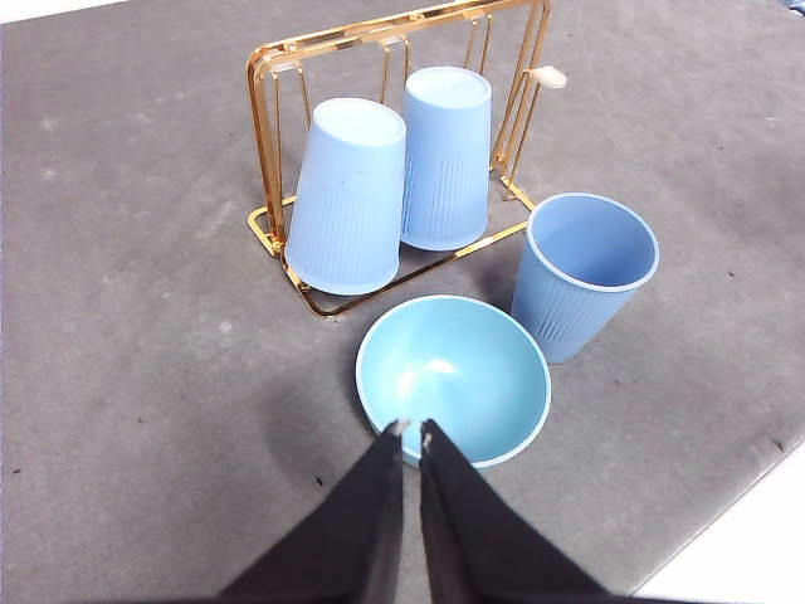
Can you estimate how long the cup at x=342, y=251 is?
Around 0.126 metres.
How far from the bowl at x=448, y=359 is the cup at x=342, y=251?
Around 0.107 metres.
Compute the depth of the cup at x=342, y=251 in camera coordinates.
Around 0.370 metres.
For my lab report, what is the width of the cup at x=342, y=251?
Around 0.066 metres.
